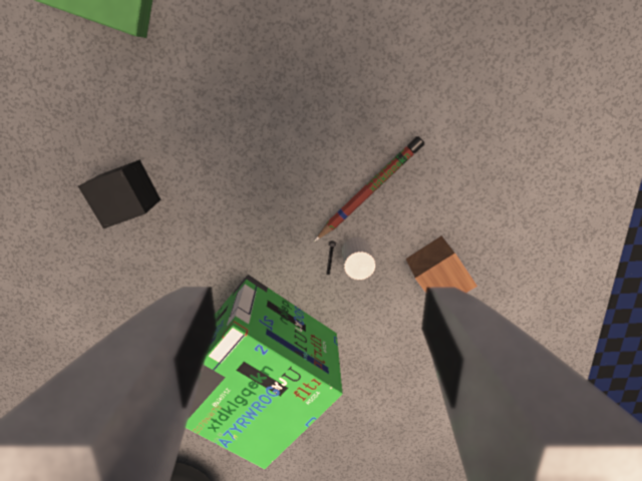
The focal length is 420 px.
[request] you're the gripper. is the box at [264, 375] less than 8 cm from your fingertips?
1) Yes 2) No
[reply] 2
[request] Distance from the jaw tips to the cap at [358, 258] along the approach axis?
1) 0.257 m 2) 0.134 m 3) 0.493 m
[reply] 2
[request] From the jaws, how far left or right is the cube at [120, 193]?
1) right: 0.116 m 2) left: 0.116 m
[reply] 2
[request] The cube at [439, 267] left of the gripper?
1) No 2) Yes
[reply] 1
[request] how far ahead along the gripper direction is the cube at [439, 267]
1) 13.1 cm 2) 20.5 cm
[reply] 1
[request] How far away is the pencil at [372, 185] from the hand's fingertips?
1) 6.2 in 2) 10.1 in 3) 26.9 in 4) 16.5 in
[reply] 1
